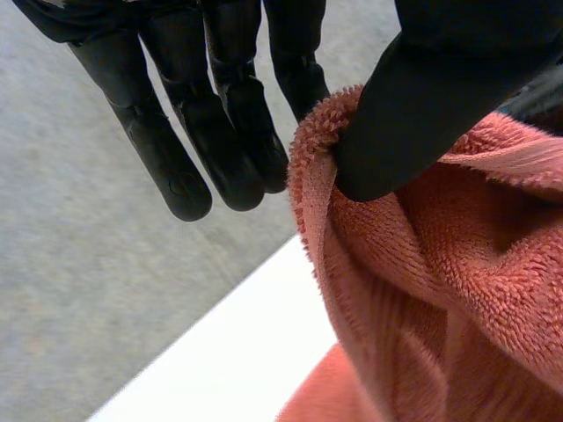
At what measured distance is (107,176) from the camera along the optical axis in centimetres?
61.0

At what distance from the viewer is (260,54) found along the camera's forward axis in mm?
756

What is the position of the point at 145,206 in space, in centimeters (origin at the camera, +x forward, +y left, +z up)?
(63.7, 25.3, 1.4)

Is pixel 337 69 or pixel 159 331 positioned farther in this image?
pixel 337 69

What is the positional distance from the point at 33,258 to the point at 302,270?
43.8cm

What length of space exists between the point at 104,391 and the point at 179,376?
0.594 ft

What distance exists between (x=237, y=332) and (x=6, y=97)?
0.52 metres

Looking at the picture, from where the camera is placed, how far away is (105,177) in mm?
607

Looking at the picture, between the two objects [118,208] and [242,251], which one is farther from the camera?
[242,251]

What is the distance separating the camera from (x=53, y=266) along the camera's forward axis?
0.57 m

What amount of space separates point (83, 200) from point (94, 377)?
30.6 centimetres

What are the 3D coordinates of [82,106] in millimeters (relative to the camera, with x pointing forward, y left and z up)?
(596, 348, 187)

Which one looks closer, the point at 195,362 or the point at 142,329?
the point at 195,362

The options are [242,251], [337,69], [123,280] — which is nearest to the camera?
[123,280]

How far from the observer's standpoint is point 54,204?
0.57 metres

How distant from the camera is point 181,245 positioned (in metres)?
0.66

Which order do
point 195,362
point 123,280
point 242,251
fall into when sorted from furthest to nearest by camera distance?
point 242,251, point 123,280, point 195,362

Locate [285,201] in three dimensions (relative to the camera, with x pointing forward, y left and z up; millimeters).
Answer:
(770, -7, 27)

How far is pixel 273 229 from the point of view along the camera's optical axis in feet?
2.47

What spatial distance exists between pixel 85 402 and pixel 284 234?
47.3 centimetres

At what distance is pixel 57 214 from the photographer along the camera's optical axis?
0.57 m

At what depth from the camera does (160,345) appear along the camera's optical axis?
63.7cm

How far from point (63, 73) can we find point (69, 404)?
55.9 cm
